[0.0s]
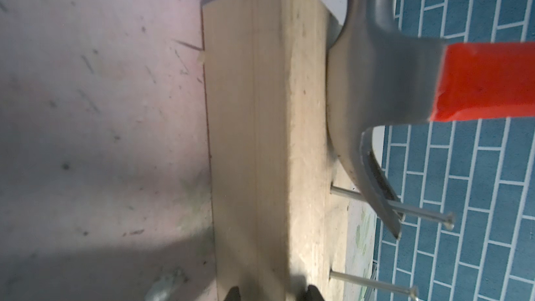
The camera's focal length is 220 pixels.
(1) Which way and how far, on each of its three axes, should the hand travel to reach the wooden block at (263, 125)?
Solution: 0.1 inches to the left, 2.6 inches up, 0.4 inches forward
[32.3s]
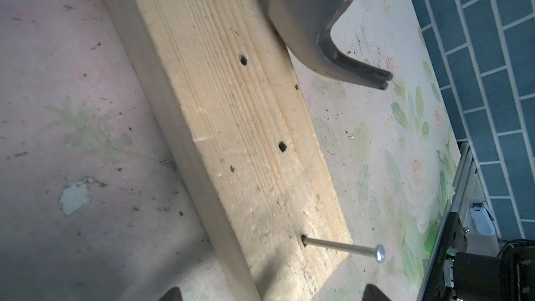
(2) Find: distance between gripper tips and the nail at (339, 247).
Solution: 1.6 inches
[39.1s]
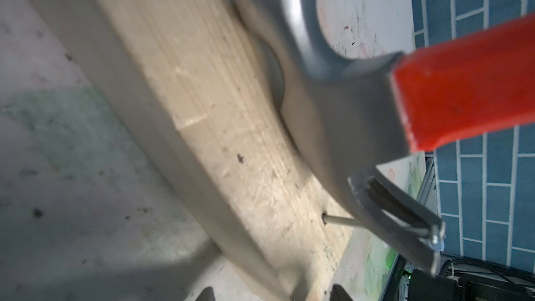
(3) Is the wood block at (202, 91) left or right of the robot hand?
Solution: left
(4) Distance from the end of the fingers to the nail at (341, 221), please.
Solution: 1.7 inches
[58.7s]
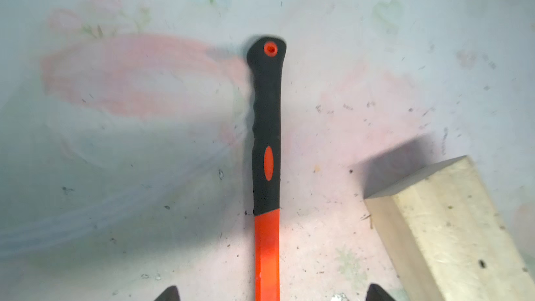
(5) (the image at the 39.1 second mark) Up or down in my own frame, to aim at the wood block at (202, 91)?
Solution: up
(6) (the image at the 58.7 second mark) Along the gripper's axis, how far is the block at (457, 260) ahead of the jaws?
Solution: 2.0 inches
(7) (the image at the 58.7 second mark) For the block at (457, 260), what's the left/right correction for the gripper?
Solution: 5.3 inches to the right
